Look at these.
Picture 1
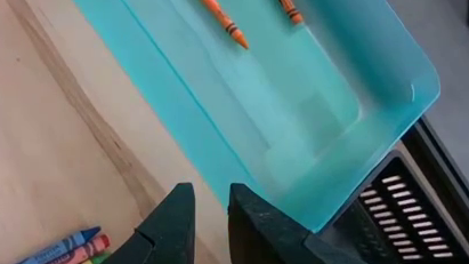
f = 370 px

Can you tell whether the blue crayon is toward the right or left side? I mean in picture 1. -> left
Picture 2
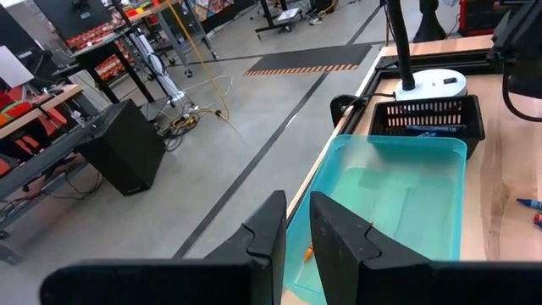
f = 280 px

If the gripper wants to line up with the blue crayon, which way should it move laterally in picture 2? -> right
